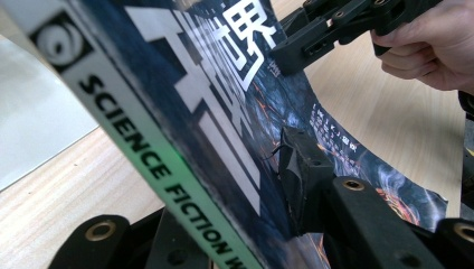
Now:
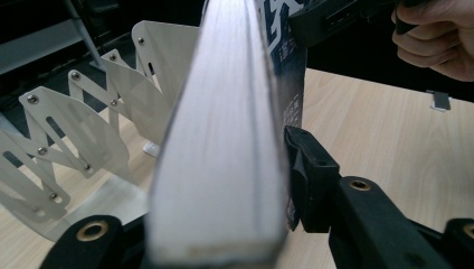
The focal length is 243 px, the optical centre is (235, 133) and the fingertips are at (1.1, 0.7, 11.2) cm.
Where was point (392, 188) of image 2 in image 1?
[371, 129]
